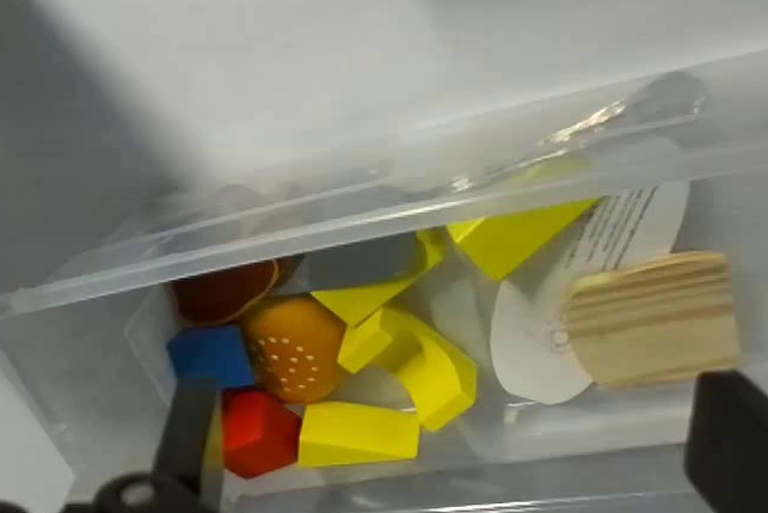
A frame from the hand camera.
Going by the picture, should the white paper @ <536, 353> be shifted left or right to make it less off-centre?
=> left
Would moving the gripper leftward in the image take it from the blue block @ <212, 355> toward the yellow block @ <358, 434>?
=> no
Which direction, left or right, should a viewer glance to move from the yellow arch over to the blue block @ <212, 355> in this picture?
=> left
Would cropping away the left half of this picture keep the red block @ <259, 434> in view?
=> no
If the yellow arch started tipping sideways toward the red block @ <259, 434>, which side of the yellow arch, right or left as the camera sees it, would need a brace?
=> left
